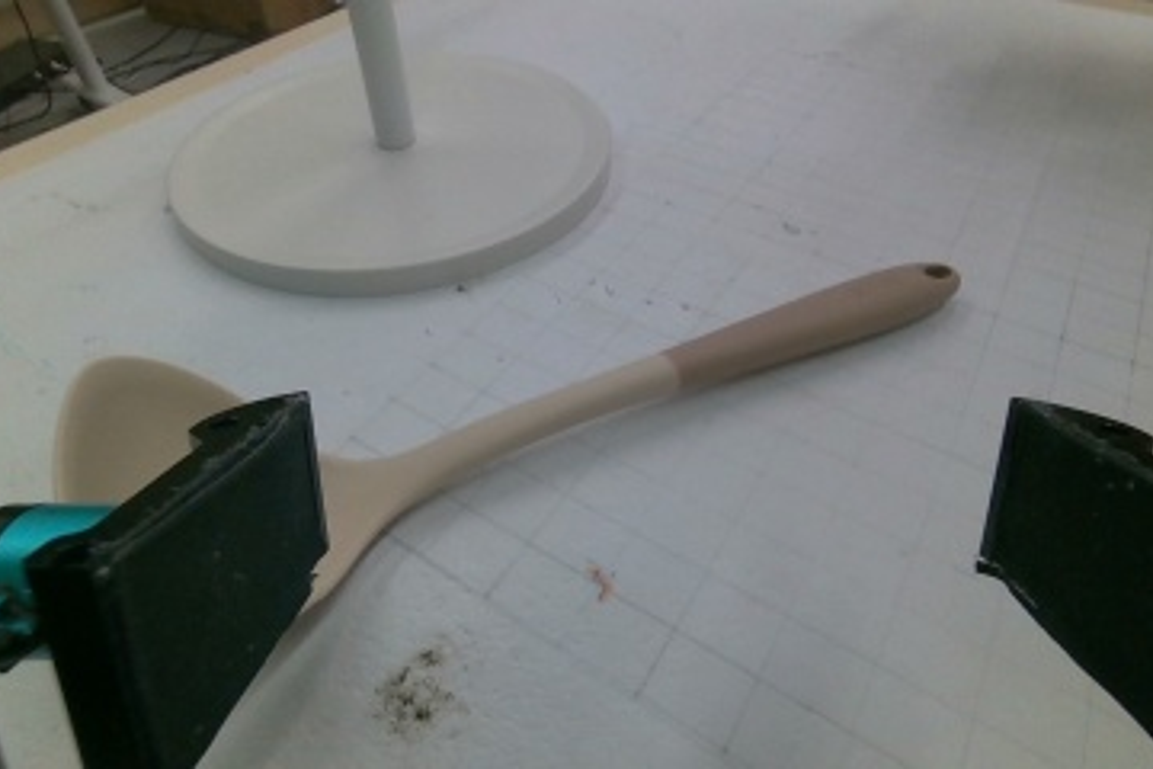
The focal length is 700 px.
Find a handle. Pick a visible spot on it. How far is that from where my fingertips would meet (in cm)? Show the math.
Where the fingertips would meet: at (642, 430), depth ~ 11.4 cm
Handle: at (879, 302), depth ~ 25.4 cm
Forward = object depth - fingertip depth = 25.4 - 11.4 = 14.0 cm
Right of the fingertips ~ 9.9 cm
Down from the fingertips ~ -3.7 cm
Distance = sqrt(forward**2 + right**2 + down**2) = sqrt(14.0**2 + 9.9**2 + (-3.7)**2) = 17.5 cm
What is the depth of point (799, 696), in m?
0.172
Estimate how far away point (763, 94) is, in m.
0.402
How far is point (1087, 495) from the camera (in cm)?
7.5
